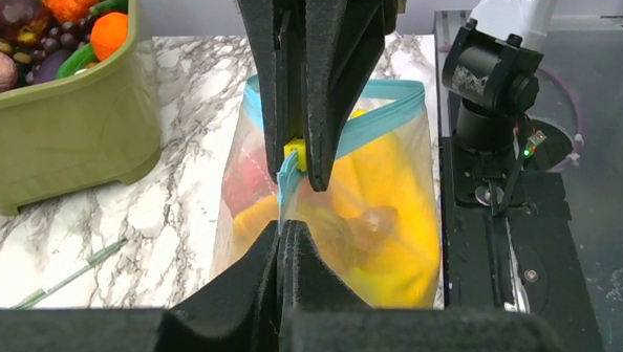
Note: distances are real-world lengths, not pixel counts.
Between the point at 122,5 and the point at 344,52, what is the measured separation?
0.552m

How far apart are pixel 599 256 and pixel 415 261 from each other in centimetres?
31.7

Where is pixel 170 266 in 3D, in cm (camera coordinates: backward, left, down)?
(-47.0, 14.7, 9.4)

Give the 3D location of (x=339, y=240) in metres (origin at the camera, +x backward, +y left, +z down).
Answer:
(-0.190, -0.011, 0.027)

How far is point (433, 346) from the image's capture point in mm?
33

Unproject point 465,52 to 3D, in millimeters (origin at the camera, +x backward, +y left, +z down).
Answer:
(-447, -151, -121)

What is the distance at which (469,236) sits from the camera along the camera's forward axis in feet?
1.517

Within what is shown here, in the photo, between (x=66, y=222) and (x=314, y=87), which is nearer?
(x=314, y=87)

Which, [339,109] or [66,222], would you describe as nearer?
[339,109]

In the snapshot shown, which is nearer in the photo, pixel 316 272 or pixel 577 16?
pixel 316 272

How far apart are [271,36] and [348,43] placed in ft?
0.110

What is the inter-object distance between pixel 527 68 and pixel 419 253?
0.306 m

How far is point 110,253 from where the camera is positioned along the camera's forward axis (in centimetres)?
48.9

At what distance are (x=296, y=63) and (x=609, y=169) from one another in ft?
1.576

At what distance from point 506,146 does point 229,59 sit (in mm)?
446

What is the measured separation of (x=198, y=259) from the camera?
47.4 centimetres

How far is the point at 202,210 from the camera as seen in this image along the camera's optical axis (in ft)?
1.709

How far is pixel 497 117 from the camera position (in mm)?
479

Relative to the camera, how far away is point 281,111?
0.533 ft

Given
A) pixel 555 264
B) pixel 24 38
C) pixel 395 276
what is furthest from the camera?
pixel 24 38

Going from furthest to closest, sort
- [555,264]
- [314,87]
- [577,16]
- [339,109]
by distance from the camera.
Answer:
[577,16] > [555,264] > [339,109] > [314,87]

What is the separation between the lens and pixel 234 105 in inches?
25.59

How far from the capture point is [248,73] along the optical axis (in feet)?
2.306
